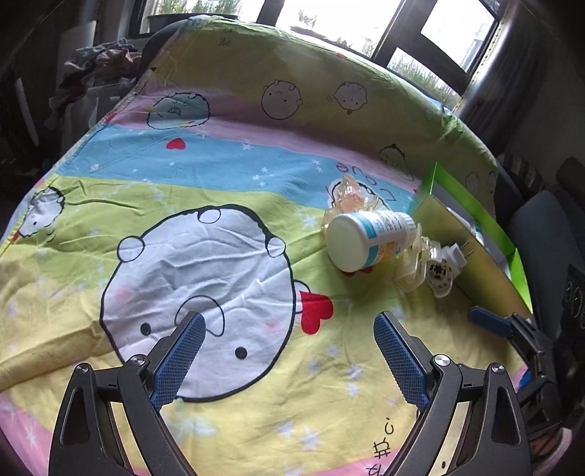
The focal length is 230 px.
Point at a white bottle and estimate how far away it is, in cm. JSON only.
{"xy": [360, 240], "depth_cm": 17.5}
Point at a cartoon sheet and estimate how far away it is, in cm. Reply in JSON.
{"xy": [193, 199], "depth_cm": 19.8}
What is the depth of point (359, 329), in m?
0.176
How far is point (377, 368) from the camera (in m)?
0.157
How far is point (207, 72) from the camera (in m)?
0.284
